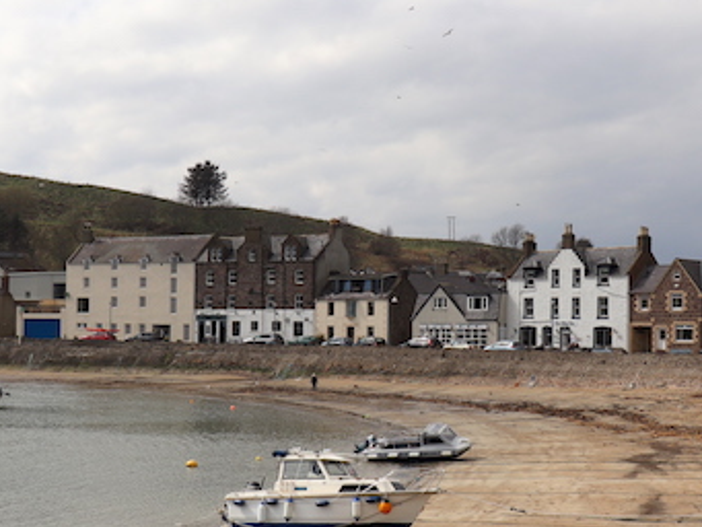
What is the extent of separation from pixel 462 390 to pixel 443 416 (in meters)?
17.0

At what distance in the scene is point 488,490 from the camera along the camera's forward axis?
32315 mm

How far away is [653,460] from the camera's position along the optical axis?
36722 millimetres

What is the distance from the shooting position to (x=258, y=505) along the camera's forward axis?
84.2 feet

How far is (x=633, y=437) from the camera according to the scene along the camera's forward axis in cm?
4475

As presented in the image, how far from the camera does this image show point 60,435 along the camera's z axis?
53425 mm

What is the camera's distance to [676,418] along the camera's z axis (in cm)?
5191

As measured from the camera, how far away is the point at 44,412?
6734 cm

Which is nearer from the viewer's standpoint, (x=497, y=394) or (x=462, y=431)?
(x=462, y=431)

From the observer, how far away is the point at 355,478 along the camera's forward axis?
25890 mm

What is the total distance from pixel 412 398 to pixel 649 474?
1546 inches

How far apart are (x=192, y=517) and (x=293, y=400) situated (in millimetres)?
44172

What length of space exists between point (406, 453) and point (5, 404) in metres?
43.3

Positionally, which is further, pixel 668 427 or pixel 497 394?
pixel 497 394

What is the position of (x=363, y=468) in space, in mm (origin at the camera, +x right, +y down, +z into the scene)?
(454, 7435, 37915)

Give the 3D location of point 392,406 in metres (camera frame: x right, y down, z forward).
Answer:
(2.68, 9.31, 67.98)

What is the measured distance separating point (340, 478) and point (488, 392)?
48576 millimetres

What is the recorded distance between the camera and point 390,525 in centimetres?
2485

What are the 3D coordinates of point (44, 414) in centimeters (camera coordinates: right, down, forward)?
(-1897, 945, 6588)

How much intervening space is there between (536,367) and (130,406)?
29642 mm
